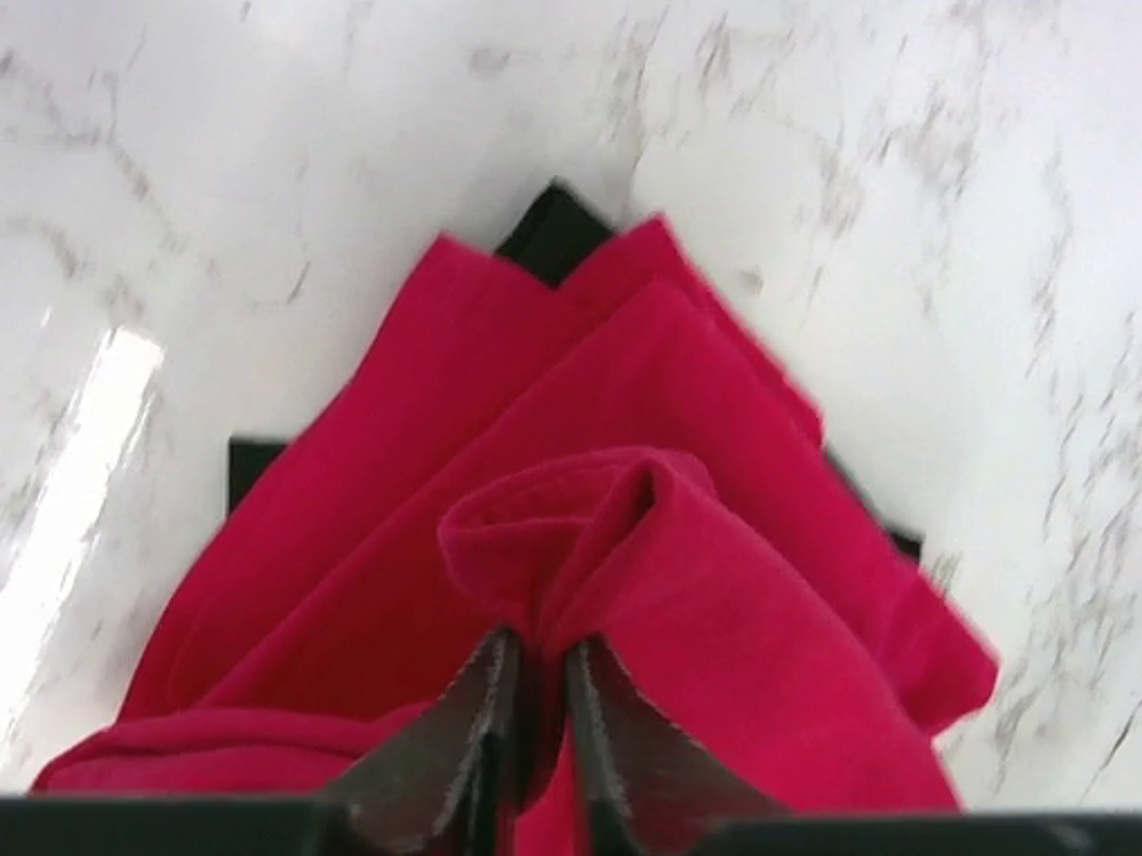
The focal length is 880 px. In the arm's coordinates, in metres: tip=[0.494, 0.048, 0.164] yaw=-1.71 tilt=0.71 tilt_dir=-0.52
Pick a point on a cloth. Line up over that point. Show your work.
Cloth: at (392, 508)
Where the gripper would land: (426, 510)
Error right in the image ≈ -0.009 m
Error up in the image ≈ -0.001 m
Image right, in the arm's axes = (cos(yaw), sin(yaw)) = (cos(-1.71), sin(-1.71)) = (-0.139, -0.990)
Image up, in the arm's axes = (-sin(yaw), cos(yaw)) = (0.990, -0.139)
Move = error right × image right + error up × image up = -0.009 × (-0.139, -0.990) + (-0.001) × (0.990, -0.139) = (0.000, 0.009) m
Target = tip + move = (0.494, 0.048) + (0.000, 0.009) = (0.494, 0.057) m
Distance to move = √(0.000² + 0.009²) = 0.009 m
Lined up before the move (within 0.02 m)? 0.009 < 0.02, so yes
